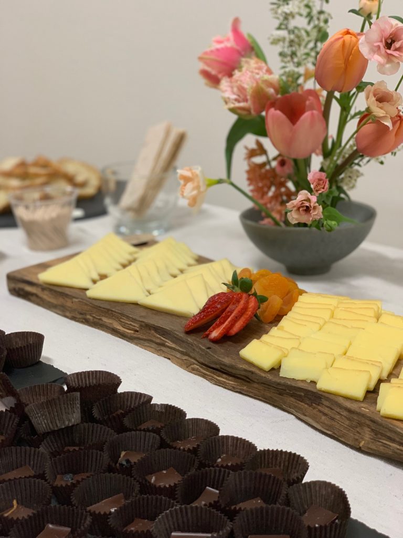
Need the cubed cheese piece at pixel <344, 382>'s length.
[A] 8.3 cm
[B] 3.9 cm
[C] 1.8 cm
B
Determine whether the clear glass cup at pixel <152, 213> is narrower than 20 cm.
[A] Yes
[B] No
A
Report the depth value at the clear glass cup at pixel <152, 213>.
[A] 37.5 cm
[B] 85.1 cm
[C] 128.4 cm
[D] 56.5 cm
C
